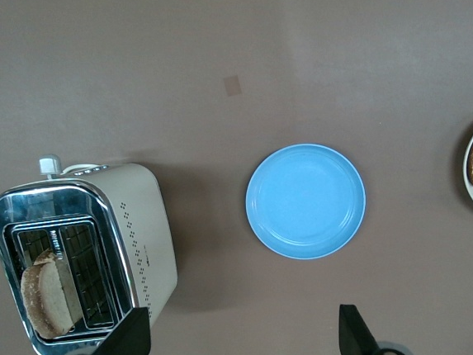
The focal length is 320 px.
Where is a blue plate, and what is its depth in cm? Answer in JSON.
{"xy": [305, 195], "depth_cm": 54.4}
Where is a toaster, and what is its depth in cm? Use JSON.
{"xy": [100, 216], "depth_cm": 37.9}
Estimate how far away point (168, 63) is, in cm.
51.3
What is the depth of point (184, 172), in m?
0.55
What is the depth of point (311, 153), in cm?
52.4
